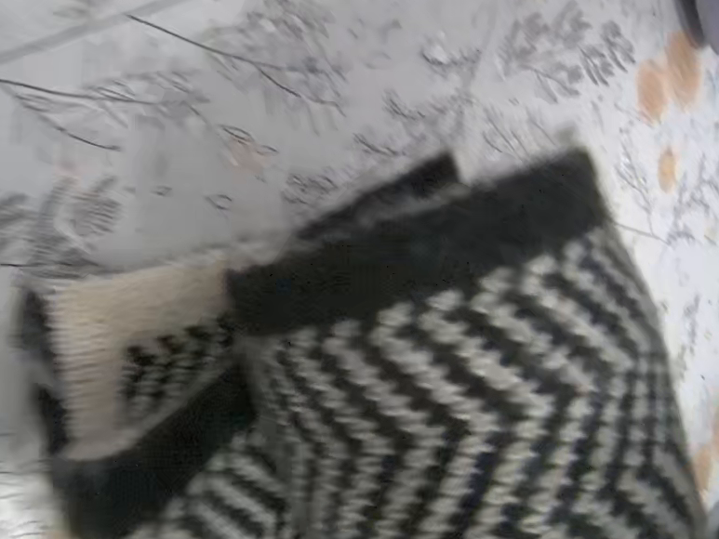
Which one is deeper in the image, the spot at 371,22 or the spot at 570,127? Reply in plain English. Of the spot at 570,127 and the spot at 371,22, the more remote from the camera is the spot at 570,127.
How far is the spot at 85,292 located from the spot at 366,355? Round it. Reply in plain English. Going straight from the spot at 85,292 to the spot at 366,355 covers 7 centimeters.
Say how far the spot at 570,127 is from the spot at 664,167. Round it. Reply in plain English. The distance from the spot at 570,127 to the spot at 664,167 is 9 centimeters.
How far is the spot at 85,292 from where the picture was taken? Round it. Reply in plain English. Looking through the camera, the spot at 85,292 is about 14 centimeters away.
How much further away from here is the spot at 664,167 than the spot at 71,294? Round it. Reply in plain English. The additional distance from the camera to the spot at 664,167, beyond the spot at 71,294, is 22 centimeters.
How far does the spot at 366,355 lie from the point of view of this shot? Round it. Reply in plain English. The spot at 366,355 appears at a camera distance of 13 centimeters.
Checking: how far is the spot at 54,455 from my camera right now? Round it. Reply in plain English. The camera depth at the spot at 54,455 is 13 centimeters.
